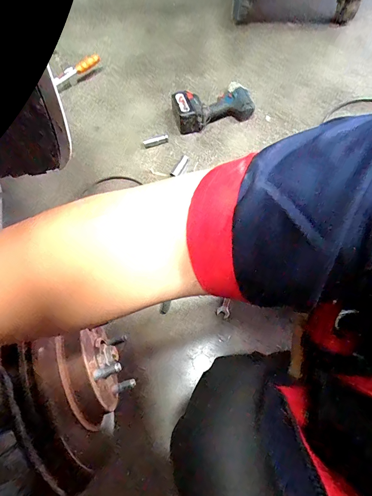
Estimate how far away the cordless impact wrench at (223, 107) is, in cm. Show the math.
Opposite edges: (174, 114), (252, 99)
Physical size across the view ≈ 25.4 cm
Size in the image = √((252 - 174)² + (114 - 99)²) = 79 px
Focal length ≈ 300 px
Distance = focal length · physical size / size in the image = 300 · 25.4 / 79 = 96.5 cm
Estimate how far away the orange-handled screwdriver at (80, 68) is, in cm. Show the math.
Opposite edges: (54, 84), (99, 56)
Physical size across the view ≈ 18.4 cm
Size in the image = √((99 - 54)² + (84 - 56)²) = 53 px
Distance = focal length · physical size / size in the image = 300 · 18.4 / 53 = 104.2 cm
